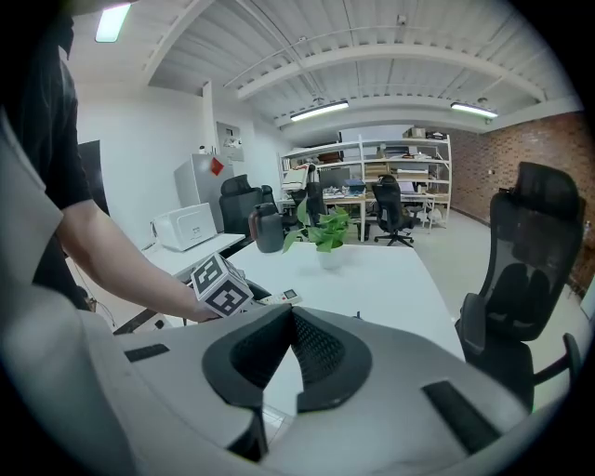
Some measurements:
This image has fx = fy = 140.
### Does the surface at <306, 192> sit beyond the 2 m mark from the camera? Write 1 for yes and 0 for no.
0

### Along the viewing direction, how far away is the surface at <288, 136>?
3.3 m

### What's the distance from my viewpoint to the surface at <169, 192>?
1.3 m

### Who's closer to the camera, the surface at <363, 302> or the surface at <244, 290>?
The surface at <244, 290>

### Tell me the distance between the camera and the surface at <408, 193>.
2.2 m

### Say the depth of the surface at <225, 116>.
1.6 m

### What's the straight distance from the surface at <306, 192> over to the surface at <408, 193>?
2.2 m

